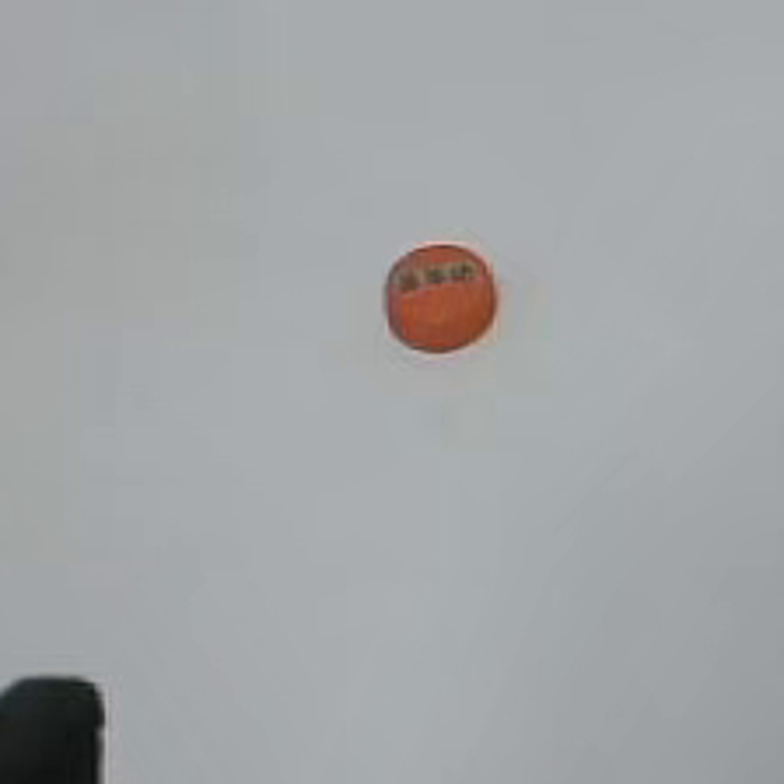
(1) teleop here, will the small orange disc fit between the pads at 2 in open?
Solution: Yes
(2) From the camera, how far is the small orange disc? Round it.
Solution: 18 in
